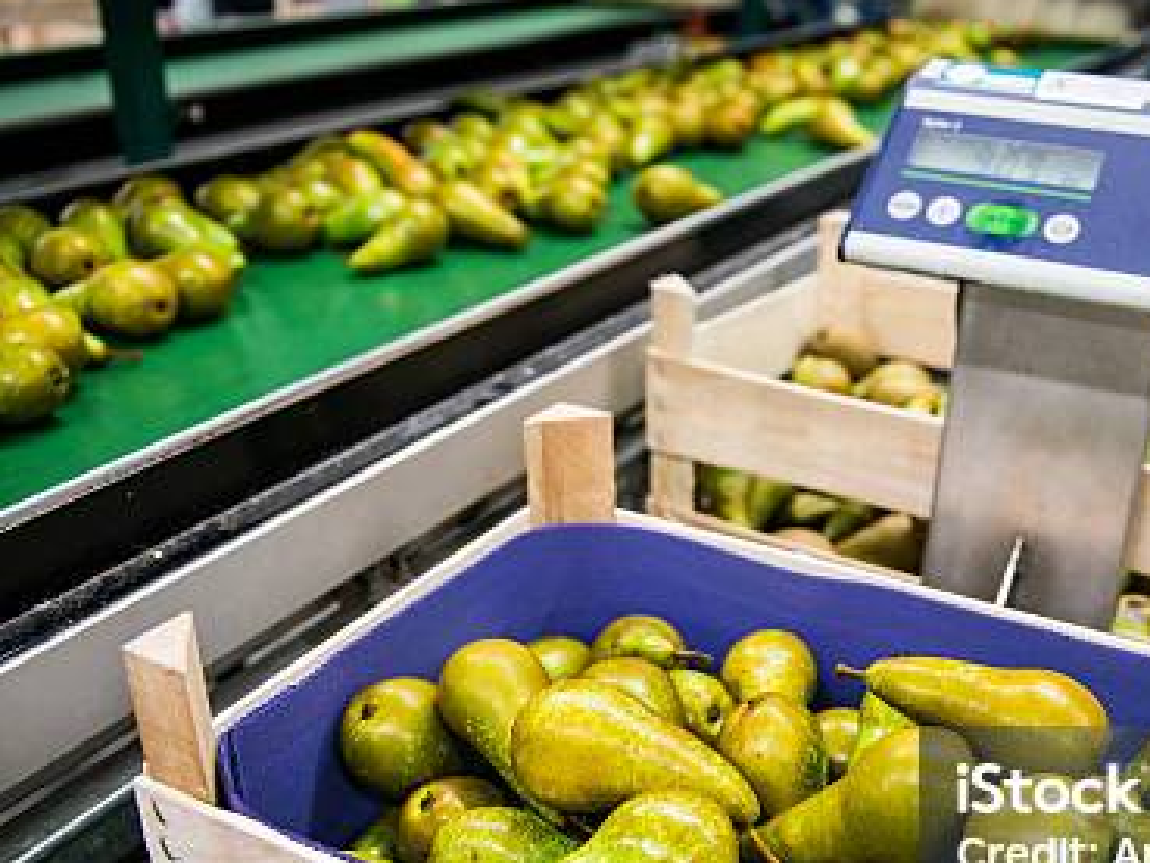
Prompt: Could you estimate how much farther the blue plastic crate liner at 874,630 is from the camera than the pear at 998,708?
Response: 0.112m.

Prompt: Estimate how far the blue plastic crate liner at 874,630 lies from the pear at 998,708 in the physical scene.
Response: 0.120m.

Prompt: Depth to the spot at 578,599, please.
Response: 0.827m.

Prompt: what is distance of the spot at 1054,334 to the camera
Response: 0.796m.

Prompt: What's the range from the camera to the spot at 23,369?
Response: 0.873m.

